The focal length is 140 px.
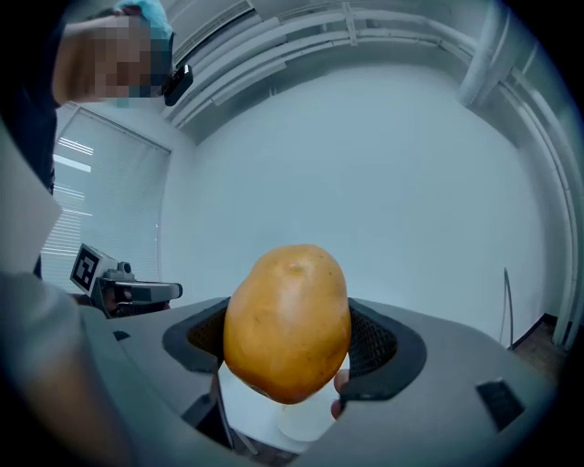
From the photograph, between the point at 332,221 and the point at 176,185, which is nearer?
the point at 332,221

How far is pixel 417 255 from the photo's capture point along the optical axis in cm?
54.0

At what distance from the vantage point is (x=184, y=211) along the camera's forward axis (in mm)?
1204

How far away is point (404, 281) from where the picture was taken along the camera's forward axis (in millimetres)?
549

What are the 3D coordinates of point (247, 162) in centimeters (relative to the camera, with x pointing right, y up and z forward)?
(-35.2, 54.4, 100.5)

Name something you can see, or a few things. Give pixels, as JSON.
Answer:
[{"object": "potato", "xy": [286, 319]}]

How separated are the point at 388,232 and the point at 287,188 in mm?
624

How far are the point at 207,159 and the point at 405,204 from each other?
5.749ft

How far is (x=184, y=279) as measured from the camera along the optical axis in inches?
41.32

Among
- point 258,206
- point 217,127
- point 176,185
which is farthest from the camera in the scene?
point 217,127

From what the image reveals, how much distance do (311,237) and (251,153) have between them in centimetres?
83.6

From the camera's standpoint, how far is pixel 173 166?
1.101 meters

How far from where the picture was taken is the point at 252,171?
971 mm

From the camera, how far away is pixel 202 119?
4.549ft

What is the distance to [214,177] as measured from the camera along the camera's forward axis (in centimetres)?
113.4

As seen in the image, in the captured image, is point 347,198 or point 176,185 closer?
point 347,198

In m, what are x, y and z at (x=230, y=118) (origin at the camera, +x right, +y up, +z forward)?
(-0.707, 1.300, 1.242)

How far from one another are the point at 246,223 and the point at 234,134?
980 millimetres
